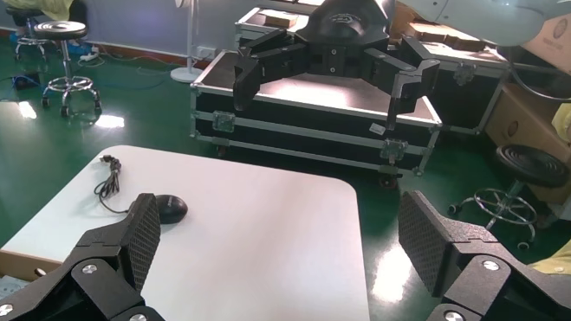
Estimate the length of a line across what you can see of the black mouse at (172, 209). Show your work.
Actual size ≈ 5.2 cm
Opposite edges: (170, 195), (175, 223)
Size in pixels = √((175 − 170)² + (223 − 195)²) = 28 px
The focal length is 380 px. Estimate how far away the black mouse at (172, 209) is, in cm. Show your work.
Distance from the camera = focal length × actual size ÷ size in pixels = 380 × 5.2 ÷ 28 = 70.6 cm
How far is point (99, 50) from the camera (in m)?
3.717
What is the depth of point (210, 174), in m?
0.820
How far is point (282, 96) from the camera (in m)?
1.868
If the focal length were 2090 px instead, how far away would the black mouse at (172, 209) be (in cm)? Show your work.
Distance from the camera = focal length × actual size ÷ size in pixels = 2090 × 5.2 ÷ 28 = 388.1 cm
